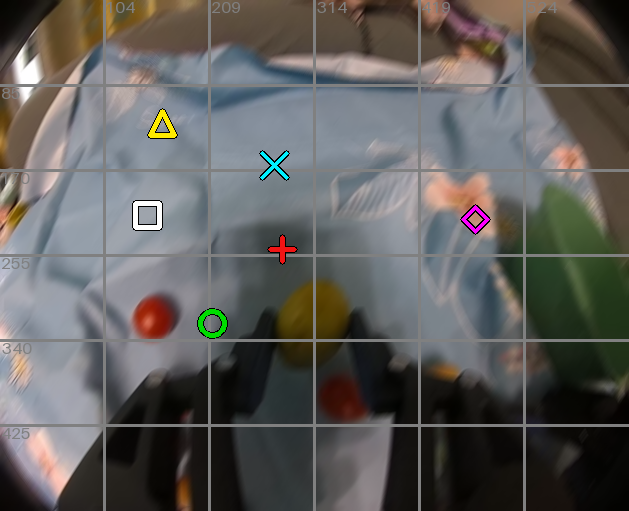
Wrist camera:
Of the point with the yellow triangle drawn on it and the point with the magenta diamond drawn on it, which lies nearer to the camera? Pretty sure it's the point with the magenta diamond drawn on it.
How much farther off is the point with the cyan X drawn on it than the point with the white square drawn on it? Looks like 6.0 centimetres.
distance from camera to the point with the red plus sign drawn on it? 15.7 centimetres, roughly.
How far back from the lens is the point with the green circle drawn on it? It's about 13.9 centimetres away.
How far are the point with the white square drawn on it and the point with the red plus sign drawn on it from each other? Roughly 10.7 centimetres.
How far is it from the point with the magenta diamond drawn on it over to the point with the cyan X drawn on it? Approximately 18.0 centimetres.
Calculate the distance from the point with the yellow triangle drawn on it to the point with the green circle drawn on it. Estimated: 32.0 centimetres.
